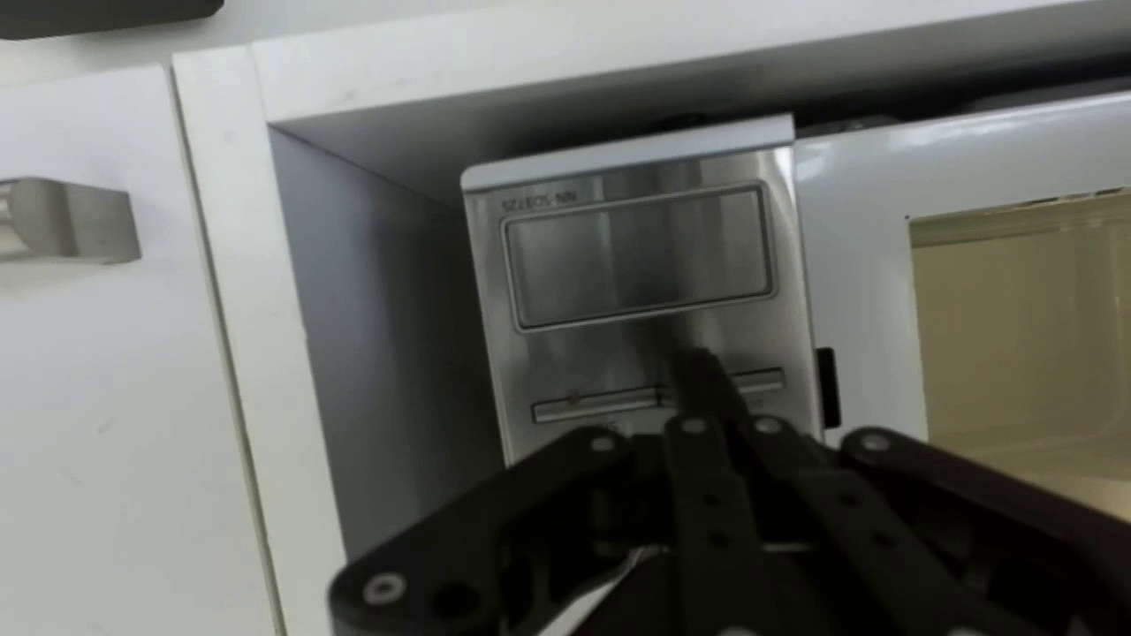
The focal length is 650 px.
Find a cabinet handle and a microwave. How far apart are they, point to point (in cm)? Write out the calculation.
Cabinet handle: pixel (64, 219), depth: about 13.4 cm
Microwave: pixel (873, 215), depth: about 19.6 cm
Offset in the image plane: about 19.6 cm
Depth offset = 19.6 - 13.4 = 6.2 cm
Distance = sqrt(offset in the image plane^2 + depth offset^2) = sqrt(19.6^2 + 6.2^2) = 20.6 cm
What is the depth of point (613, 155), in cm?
16.0
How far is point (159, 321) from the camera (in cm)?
15.6
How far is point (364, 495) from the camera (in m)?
0.187
